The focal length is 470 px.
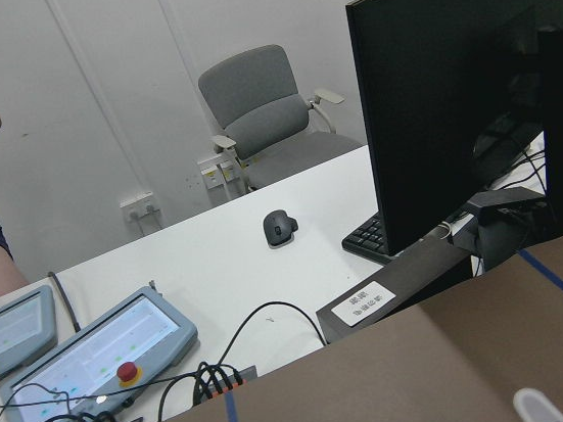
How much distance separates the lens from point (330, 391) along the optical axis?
0.51 m

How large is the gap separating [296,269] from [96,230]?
182.3 cm

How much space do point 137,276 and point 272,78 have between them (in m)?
1.42

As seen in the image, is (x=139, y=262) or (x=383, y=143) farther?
(x=139, y=262)

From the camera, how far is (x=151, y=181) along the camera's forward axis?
7.891 ft

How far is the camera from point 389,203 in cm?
57.2

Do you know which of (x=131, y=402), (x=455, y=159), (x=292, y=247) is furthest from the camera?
(x=292, y=247)

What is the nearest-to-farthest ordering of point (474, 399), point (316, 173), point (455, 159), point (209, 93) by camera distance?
1. point (474, 399)
2. point (455, 159)
3. point (316, 173)
4. point (209, 93)

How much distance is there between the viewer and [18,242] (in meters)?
2.35

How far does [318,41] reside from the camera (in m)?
2.35

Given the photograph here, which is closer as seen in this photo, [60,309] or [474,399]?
[474,399]

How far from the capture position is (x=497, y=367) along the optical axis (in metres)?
0.47

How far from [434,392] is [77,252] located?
7.621 ft

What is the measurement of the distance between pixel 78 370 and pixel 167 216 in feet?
5.74

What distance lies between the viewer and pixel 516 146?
0.71 m

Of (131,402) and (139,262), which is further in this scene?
(139,262)

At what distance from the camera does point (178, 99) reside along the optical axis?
7.475 feet

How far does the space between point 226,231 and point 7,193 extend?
1623 millimetres

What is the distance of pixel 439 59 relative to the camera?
0.54m

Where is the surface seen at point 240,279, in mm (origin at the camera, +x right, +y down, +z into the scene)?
(-79, 132, 912)

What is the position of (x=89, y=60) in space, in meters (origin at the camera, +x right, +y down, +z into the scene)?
(-0.831, -0.651, 2.095)

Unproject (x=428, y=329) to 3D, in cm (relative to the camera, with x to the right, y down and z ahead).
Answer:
(16.9, 13.6, 53.3)

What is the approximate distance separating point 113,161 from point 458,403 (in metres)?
2.14
